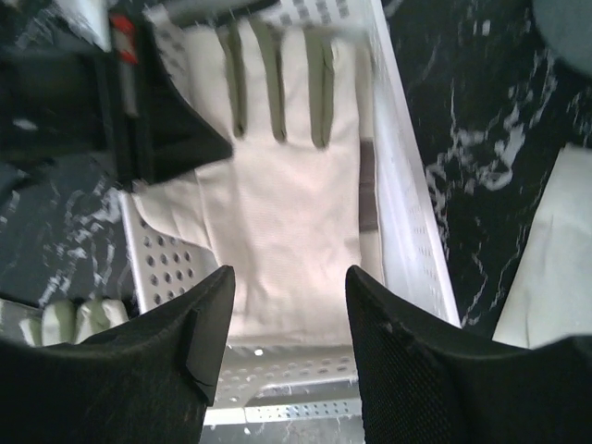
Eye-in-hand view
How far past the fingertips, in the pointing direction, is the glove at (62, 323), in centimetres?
7.7 centimetres

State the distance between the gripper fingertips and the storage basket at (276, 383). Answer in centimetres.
15.3 centimetres

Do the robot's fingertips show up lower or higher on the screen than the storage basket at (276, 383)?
higher

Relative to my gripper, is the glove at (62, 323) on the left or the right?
left

